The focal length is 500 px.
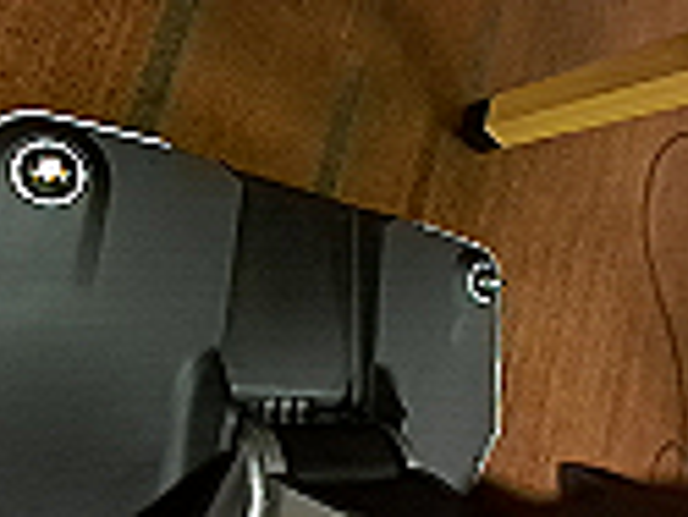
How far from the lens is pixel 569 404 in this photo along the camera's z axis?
4.417 ft

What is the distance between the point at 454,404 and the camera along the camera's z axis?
657mm

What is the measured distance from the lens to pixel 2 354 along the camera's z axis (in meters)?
0.380

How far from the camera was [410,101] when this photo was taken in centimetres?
101.5

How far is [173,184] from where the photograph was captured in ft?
1.506

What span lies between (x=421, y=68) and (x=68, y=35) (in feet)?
2.146

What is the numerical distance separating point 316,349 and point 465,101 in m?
0.758

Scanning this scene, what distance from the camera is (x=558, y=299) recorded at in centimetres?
131.4

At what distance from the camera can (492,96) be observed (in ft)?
3.544

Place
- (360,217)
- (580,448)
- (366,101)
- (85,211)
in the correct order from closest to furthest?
(85,211) → (360,217) → (366,101) → (580,448)

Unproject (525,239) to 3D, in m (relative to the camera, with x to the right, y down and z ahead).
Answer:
(0.438, -0.047, 1.233)

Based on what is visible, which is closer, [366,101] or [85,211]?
[85,211]

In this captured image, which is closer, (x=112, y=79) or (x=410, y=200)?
(x=112, y=79)

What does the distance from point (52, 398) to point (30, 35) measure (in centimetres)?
49.5

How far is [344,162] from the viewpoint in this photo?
924 millimetres

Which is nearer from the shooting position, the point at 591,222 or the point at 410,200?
the point at 410,200

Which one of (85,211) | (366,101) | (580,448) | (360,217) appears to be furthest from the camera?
(580,448)

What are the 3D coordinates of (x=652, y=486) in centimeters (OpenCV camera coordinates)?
(12.6, 9.4, 21.2)

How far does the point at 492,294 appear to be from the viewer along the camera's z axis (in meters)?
0.704

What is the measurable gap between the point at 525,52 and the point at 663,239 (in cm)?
82.9

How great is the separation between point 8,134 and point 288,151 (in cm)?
50.7

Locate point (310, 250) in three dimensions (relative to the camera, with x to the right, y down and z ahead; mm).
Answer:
(-39, -10, 586)

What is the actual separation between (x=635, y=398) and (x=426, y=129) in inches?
43.39
